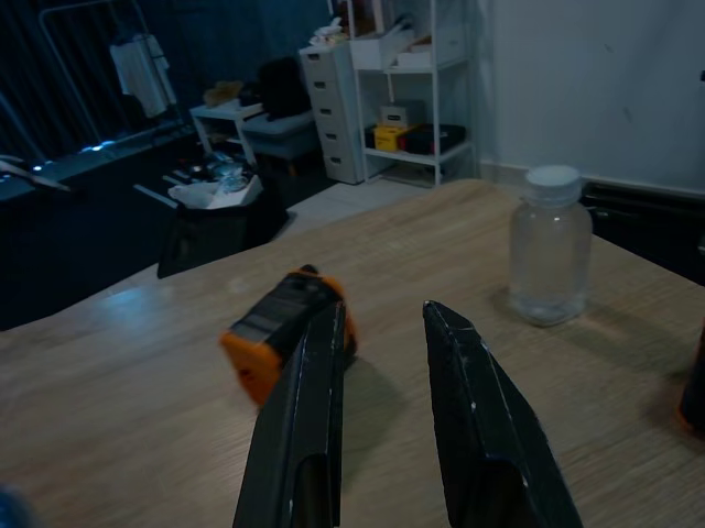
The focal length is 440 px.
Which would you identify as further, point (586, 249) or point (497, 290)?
point (497, 290)

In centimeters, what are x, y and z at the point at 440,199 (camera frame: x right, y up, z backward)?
(11.7, 8.8, -58.9)

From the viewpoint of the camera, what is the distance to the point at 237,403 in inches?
13.78

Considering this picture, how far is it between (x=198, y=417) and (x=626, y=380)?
0.32m

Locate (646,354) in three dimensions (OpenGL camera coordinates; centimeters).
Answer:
(20.9, -6.4, -30.8)

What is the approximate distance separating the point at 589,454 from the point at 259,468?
0.26 meters

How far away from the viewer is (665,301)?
34.7 cm

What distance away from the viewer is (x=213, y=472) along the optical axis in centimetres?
29.8

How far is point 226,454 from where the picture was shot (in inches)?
12.20

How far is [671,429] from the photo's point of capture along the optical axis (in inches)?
10.21

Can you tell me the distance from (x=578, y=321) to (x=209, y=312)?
355 mm

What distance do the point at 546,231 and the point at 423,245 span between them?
19.9 centimetres

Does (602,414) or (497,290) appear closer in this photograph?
(602,414)

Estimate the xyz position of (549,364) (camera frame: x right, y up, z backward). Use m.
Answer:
(0.144, -0.073, -0.321)

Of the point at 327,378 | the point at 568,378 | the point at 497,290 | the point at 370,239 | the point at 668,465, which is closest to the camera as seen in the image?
the point at 327,378

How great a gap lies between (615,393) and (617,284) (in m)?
0.12

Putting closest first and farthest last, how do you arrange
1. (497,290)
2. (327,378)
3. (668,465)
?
(327,378) → (668,465) → (497,290)

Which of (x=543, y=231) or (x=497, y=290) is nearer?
(x=543, y=231)

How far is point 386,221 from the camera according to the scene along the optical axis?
0.57 m

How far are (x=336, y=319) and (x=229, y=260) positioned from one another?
49.3 cm

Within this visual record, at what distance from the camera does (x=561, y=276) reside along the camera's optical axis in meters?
0.33

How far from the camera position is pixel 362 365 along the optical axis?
0.36 meters

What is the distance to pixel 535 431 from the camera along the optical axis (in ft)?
0.23
